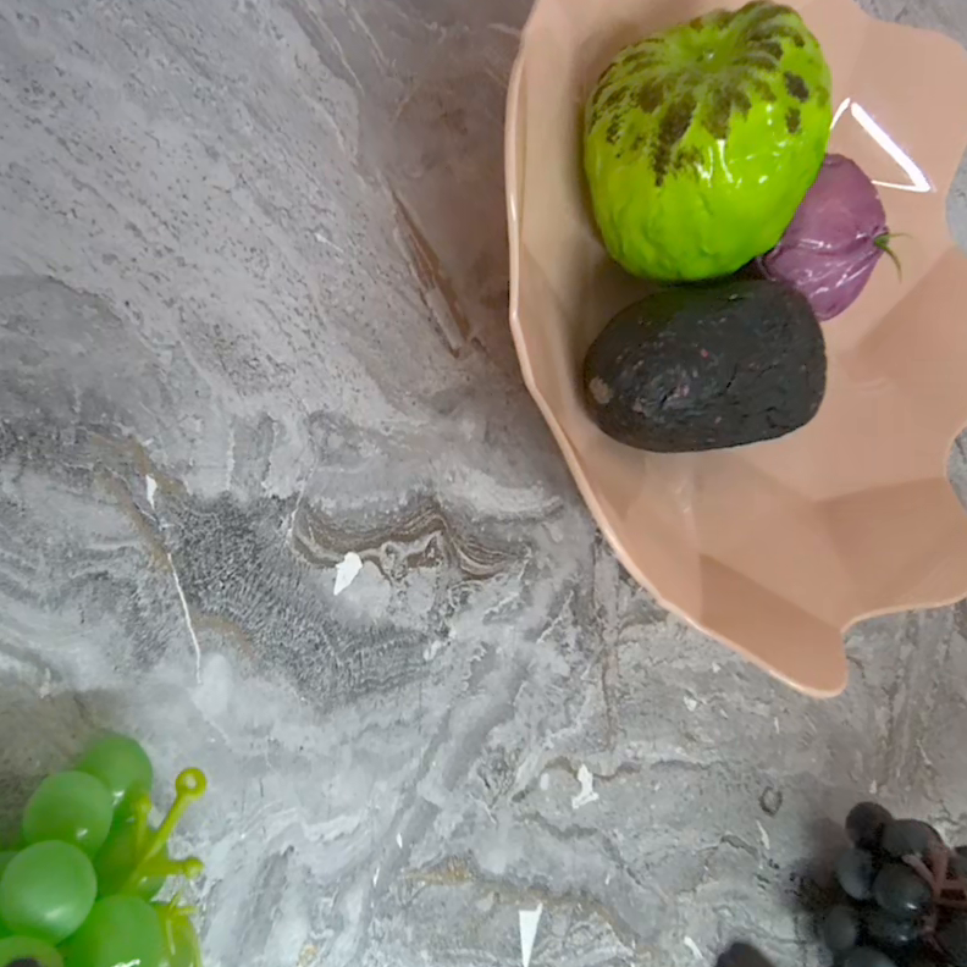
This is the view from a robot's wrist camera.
Is a small leftward camera yaw a good way to centre the rough dark avocado?
no
Is a rightward sweep from the image centre the one that risks meeting the bowl at <806, 532>?
yes
